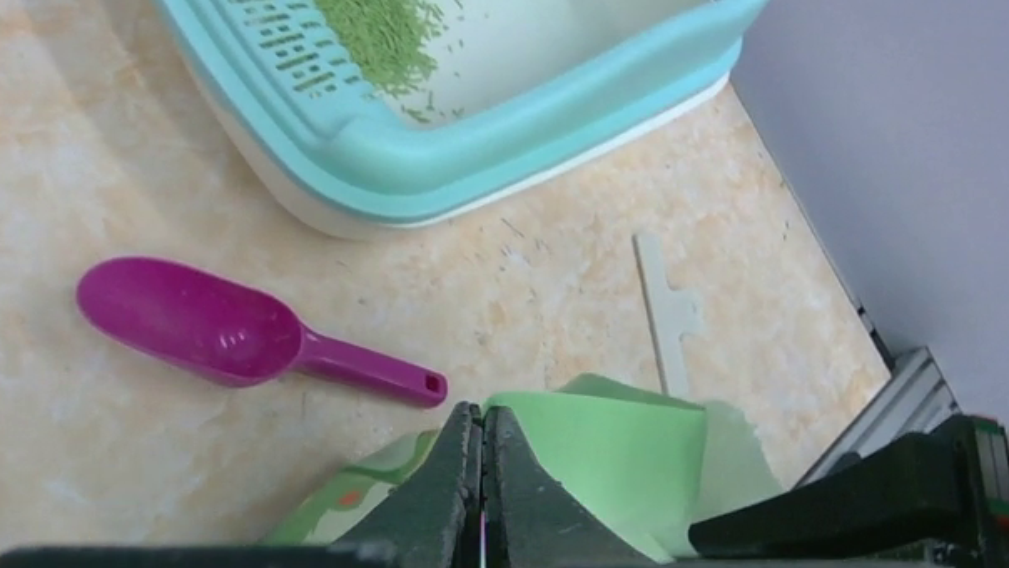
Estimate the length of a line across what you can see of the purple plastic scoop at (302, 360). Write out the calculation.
True size ≈ 23.1 cm
Edge pixels: (80, 279), (431, 407)
Size in the image = √((431 − 80)² + (407 − 279)²) = 374 px
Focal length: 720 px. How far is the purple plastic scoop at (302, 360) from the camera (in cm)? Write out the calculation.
Distance from the camera = focal length × true size ÷ size in the image = 720 × 23.1 ÷ 374 = 44.5 cm
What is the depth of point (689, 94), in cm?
57.8
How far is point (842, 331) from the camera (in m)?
0.773
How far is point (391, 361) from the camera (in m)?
0.472
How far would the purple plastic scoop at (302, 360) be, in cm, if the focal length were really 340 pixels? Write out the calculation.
Distance from the camera = focal length × true size ÷ size in the image = 340 × 23.1 ÷ 374 = 21.0 cm
